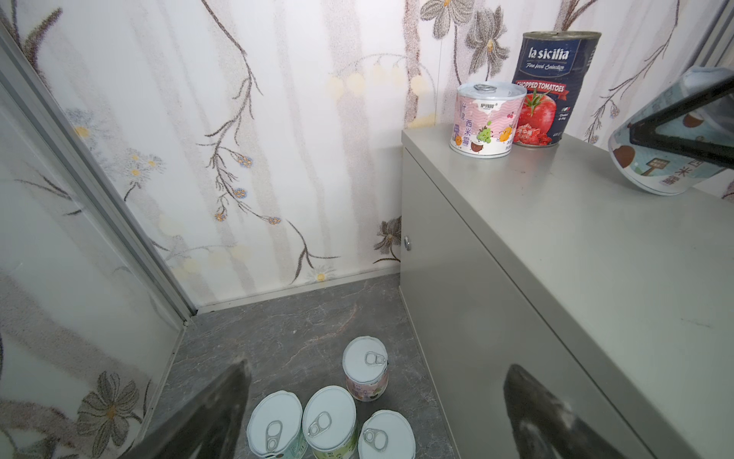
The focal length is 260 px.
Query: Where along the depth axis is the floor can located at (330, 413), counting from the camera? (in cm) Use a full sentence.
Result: Measured from the camera, the floor can located at (330, 413) is 36.3cm away.
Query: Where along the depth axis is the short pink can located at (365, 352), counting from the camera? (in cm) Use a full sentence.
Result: Measured from the camera, the short pink can located at (365, 352) is 42.8cm away.
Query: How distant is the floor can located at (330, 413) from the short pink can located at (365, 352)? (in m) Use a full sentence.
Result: The actual distance between the short pink can located at (365, 352) and the floor can located at (330, 413) is close to 0.095m.
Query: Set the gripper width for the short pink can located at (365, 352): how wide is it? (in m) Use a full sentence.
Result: The span of the short pink can located at (365, 352) from edge to edge is 0.071m.
